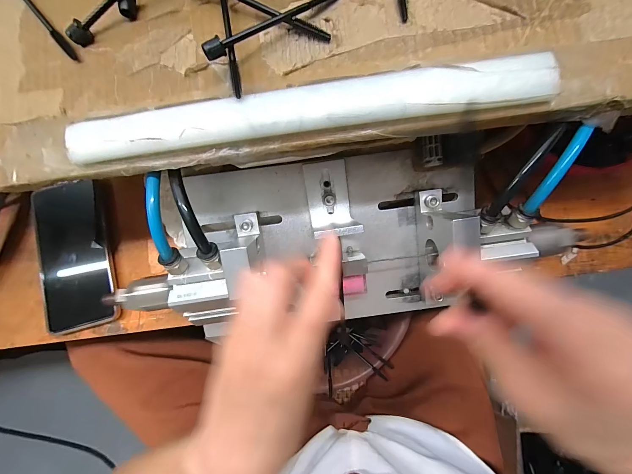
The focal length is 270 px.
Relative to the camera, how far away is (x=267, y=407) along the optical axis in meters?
0.138

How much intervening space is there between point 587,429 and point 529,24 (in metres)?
0.224

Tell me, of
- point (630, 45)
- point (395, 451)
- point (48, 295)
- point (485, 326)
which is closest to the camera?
point (485, 326)

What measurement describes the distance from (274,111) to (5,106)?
0.638 feet

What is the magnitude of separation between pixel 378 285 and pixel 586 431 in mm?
165

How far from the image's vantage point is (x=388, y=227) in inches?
10.30

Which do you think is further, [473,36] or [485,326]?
[473,36]

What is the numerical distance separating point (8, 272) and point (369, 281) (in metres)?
0.411

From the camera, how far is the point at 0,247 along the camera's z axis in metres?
0.314

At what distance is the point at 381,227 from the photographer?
26.1 centimetres

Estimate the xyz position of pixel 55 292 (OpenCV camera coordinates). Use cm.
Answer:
(-28.2, 6.0, 29.4)

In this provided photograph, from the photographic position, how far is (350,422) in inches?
13.22

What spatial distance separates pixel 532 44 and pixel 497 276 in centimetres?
15.5

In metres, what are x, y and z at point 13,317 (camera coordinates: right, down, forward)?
(-0.339, 0.090, 0.305)

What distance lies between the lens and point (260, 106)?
6.31 inches

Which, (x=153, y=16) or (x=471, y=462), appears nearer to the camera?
(x=153, y=16)

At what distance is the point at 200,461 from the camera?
0.151 meters

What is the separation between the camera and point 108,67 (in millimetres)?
184

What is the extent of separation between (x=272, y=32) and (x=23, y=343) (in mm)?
404

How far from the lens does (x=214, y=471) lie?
0.147 metres

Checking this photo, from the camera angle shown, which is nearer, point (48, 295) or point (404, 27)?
point (404, 27)

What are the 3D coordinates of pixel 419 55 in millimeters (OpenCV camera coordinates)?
(65, -114, 171)

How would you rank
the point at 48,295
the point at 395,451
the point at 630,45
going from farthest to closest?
the point at 395,451, the point at 48,295, the point at 630,45
